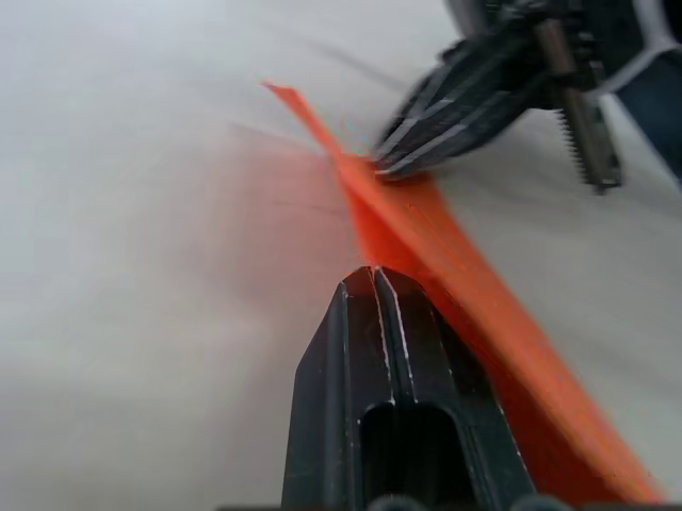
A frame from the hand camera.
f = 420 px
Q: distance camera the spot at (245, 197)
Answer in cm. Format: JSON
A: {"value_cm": 13}
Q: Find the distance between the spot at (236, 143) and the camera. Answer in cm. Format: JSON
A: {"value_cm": 14}
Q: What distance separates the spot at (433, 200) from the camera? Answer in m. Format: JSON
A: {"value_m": 0.14}
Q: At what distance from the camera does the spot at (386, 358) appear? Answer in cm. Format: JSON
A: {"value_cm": 6}
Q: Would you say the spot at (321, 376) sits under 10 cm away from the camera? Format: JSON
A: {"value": true}
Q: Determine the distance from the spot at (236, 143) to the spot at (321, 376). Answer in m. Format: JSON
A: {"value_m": 0.10}
